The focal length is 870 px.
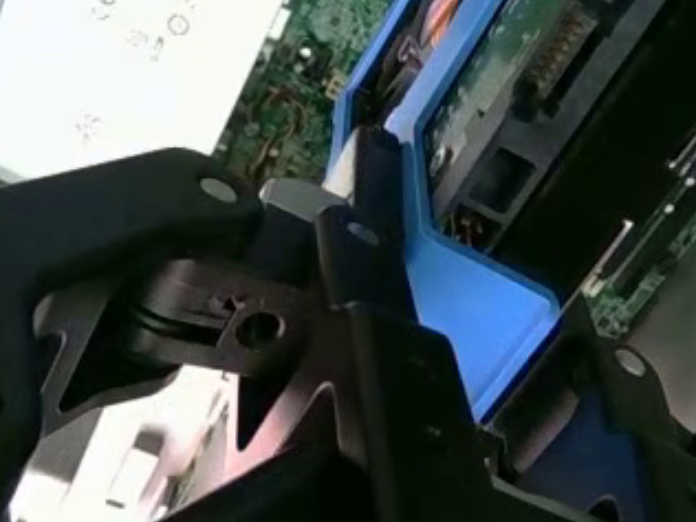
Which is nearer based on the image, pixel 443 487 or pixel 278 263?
pixel 443 487

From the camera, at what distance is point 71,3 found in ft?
0.885

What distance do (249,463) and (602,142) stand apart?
0.221 feet

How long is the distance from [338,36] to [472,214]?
298mm

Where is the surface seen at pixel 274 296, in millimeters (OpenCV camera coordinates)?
(-9, 4, 109)

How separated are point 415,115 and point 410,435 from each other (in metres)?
0.092

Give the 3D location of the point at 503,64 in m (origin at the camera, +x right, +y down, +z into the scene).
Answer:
(0.025, -0.032, 0.140)

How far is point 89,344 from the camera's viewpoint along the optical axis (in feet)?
0.337

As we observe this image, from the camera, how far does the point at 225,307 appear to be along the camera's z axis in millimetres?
107

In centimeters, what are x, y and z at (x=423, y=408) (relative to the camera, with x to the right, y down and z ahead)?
(0.8, 1.5, 8.6)

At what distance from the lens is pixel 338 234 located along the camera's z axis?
0.115m

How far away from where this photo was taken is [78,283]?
91 mm

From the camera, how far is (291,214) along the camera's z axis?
4.80 inches

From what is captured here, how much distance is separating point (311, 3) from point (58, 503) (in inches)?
14.93

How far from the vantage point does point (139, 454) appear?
0.541 metres

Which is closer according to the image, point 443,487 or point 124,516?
point 443,487

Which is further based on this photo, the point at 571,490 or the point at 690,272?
the point at 690,272

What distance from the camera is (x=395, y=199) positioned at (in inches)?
5.39

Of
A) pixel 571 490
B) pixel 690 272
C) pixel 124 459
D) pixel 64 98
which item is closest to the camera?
pixel 571 490

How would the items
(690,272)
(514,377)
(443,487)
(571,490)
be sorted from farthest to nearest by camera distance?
(690,272) > (514,377) > (571,490) > (443,487)

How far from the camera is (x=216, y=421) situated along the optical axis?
53.4cm

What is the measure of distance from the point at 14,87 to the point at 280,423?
8.63 inches

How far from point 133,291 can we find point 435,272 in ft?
0.144
